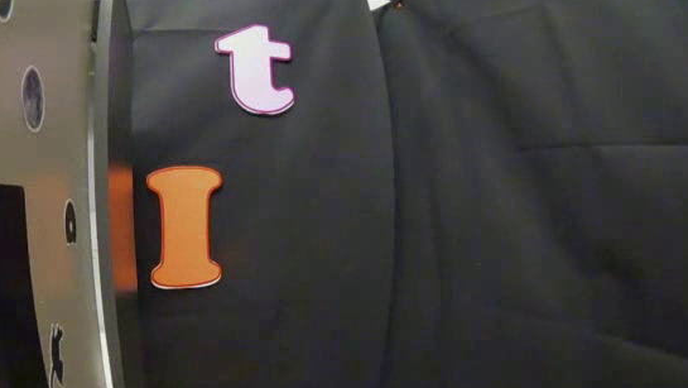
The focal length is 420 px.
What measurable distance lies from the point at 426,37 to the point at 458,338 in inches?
10.39

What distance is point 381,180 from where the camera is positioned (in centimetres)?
32.0

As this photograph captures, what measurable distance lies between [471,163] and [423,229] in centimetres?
6.9

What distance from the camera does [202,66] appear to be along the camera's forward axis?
26.7 centimetres

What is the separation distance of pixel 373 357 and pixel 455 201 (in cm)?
15.3

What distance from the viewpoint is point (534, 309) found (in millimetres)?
233

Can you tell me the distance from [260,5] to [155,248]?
230 mm

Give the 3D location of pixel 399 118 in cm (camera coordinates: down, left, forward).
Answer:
(-7.2, -4.9, 33.5)

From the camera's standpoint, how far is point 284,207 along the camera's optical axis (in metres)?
0.286

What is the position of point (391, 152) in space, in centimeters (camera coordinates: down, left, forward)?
(-3.8, -4.0, 32.7)

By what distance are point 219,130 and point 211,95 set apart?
0.030m

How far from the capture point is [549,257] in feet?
0.759

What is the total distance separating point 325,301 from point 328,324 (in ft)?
0.068

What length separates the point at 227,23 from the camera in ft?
0.913

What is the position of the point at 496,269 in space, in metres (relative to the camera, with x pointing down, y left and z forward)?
(0.050, -0.107, 0.260)

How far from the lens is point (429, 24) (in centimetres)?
31.7

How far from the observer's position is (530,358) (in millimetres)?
226

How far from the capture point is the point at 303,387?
0.931ft
